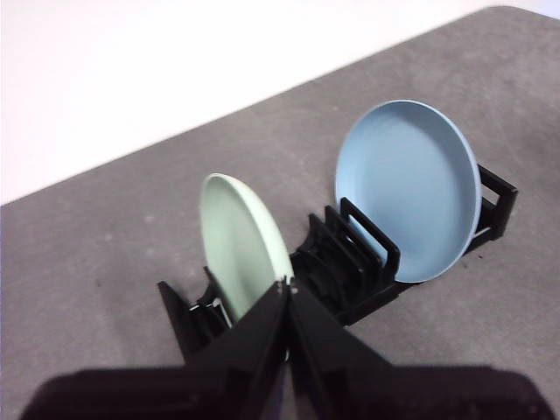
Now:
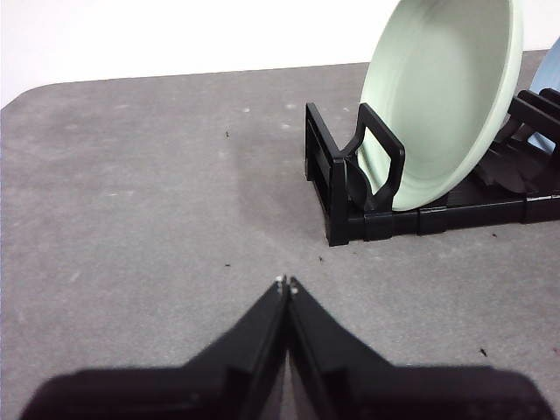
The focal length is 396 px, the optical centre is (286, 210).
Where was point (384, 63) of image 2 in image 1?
[212, 217]
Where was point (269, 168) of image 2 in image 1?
[146, 320]
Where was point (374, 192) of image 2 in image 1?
hidden
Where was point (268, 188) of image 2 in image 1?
[150, 349]
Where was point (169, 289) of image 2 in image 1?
out of view
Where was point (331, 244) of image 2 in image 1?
hidden
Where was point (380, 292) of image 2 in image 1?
out of view
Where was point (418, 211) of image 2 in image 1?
hidden
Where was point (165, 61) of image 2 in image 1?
[8, 188]
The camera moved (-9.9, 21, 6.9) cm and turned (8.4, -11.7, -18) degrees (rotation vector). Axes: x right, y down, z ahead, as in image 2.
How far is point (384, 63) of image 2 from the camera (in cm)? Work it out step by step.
Match in image 1: (212, 217)
Lens distortion: small
Corrected for the turn = (212, 217) rotated by (-8.4, 11.7, 18) degrees = (285, 264)
Shift in y = 264 − 63 = 201 px
Pixels from centre = 264 − 210 = 54 px
Depth = (focal length × move down − pixels from centre × move ahead) ÷ shift = (396 × 21 − 54 × 6.9) ÷ 201 = (8316 − 372.6) ÷ 201 = 7943.4 ÷ 201 = 39.5 cm
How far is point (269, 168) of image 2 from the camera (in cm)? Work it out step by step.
Match in image 1: (146, 320)
Lens distortion: small
Corrected for the turn = (146, 320) rotated by (-8.4, 11.7, 18) degrees = (192, 340)
Shift in y = 340 − 168 = 172 px
Pixels from centre = 340 − 210 = 130 px
Depth = (focal length × move down − pixels from centre × move ahead) ÷ shift = (396 × 21 − 130 × 6.9) ÷ 172 = (8316 − 897) ÷ 172 = 7419 ÷ 172 = 43.1 cm
